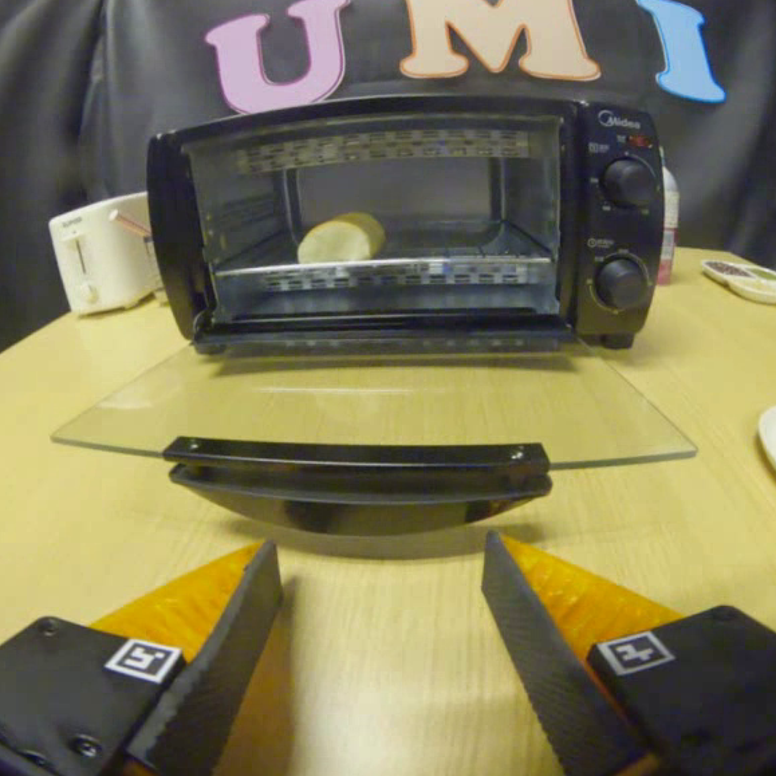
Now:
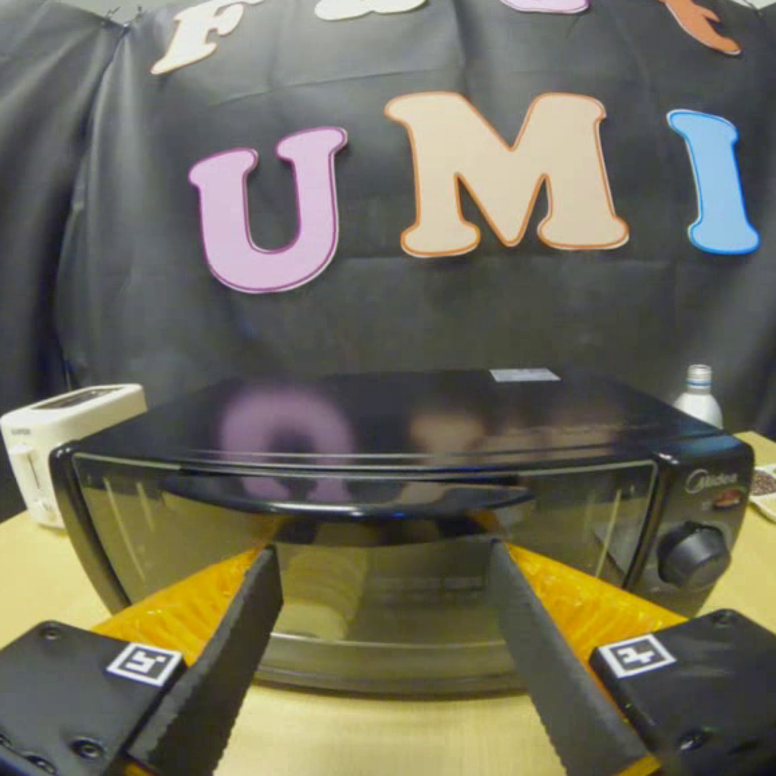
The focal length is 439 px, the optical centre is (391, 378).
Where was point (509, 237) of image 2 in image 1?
[494, 66]
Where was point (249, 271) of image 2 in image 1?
[265, 99]
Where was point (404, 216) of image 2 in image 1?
[401, 50]
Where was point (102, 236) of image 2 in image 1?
[123, 97]
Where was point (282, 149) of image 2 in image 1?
[291, 10]
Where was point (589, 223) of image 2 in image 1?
[564, 61]
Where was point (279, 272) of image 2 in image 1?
[292, 97]
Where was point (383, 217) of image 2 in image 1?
[384, 53]
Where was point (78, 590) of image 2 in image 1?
[120, 341]
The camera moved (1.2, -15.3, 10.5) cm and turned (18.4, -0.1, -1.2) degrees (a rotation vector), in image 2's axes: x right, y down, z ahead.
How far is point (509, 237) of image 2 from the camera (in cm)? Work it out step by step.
Match in image 1: (494, 66)
Lens distortion: too large to triangulate
Depth: about 58.0 cm
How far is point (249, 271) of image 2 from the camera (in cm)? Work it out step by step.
Match in image 1: (265, 99)
Lens distortion: too large to triangulate
Depth: about 65.4 cm
